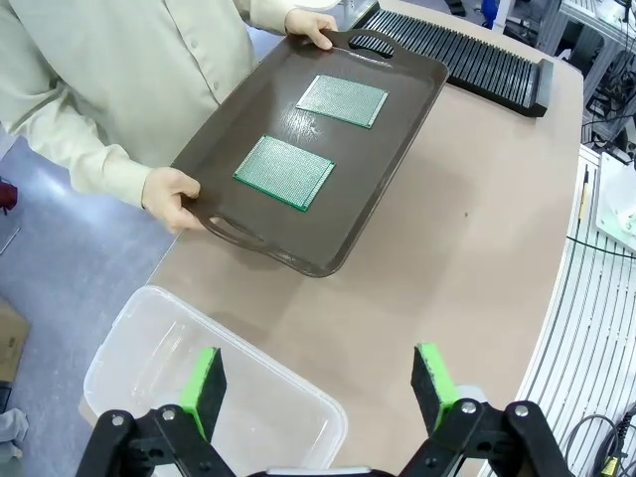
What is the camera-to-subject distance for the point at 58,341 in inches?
55.75

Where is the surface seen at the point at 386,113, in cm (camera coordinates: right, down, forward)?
(9.4, -18.1, 47.8)

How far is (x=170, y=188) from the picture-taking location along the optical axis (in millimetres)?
423

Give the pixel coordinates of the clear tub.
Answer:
(120,348)

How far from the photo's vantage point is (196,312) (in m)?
0.426

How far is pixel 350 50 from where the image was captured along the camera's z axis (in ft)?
1.773

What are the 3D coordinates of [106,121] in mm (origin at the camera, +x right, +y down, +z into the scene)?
(-335, -191, 474)

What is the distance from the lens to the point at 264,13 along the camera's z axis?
0.553 m

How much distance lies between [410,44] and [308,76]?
0.321m

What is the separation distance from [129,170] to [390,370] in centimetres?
44.7

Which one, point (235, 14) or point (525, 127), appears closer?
point (235, 14)

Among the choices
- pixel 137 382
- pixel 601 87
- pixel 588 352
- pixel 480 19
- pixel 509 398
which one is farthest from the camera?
pixel 480 19

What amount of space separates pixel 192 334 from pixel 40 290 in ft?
5.532

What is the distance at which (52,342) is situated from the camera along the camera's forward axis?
1.416m

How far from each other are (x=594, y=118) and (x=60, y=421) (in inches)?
127.03

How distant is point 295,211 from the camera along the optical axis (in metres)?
0.440

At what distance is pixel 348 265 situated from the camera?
532 mm

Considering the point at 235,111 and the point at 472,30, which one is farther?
the point at 472,30
